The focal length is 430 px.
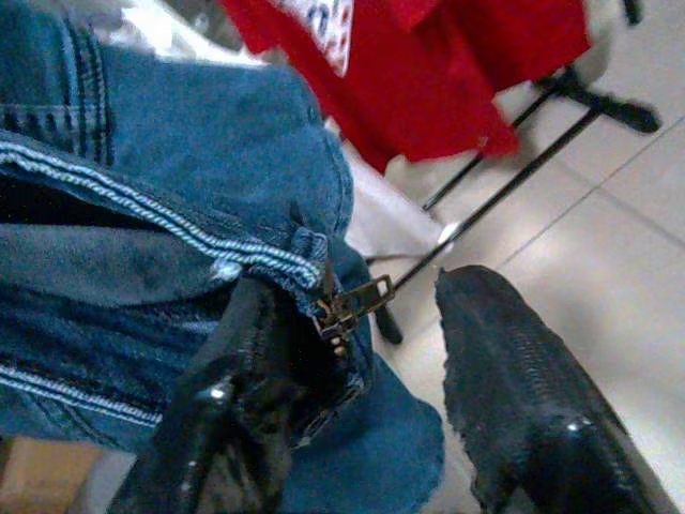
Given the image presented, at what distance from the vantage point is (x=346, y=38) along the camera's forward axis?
0.68 metres

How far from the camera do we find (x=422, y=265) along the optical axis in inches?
38.02

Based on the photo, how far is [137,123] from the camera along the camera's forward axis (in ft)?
0.53

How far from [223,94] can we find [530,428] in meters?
0.16

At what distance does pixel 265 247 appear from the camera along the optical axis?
83mm

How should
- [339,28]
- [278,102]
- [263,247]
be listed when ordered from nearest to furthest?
1. [263,247]
2. [278,102]
3. [339,28]

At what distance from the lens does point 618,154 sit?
2.781ft

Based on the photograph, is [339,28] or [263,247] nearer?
[263,247]

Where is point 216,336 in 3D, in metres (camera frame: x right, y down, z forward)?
(-0.020, 0.014, 0.070)

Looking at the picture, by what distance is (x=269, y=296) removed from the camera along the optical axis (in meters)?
0.08

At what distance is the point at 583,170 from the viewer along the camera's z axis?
873 millimetres

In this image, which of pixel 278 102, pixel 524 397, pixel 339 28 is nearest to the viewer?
pixel 524 397

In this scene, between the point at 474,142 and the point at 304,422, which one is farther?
the point at 474,142

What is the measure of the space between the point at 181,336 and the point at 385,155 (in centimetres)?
77.1

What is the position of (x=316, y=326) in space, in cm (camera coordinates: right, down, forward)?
(-0.5, 1.4, 8.3)

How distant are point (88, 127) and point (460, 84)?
649 millimetres

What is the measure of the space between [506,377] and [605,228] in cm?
88.3

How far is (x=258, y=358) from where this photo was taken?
0.219 feet

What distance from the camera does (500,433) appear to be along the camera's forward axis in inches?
2.53

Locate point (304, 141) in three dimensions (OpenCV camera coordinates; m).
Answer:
(-0.014, -0.041, 0.159)

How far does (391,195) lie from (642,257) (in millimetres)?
452

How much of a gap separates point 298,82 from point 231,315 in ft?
0.44

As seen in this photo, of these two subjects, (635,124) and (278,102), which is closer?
(278,102)
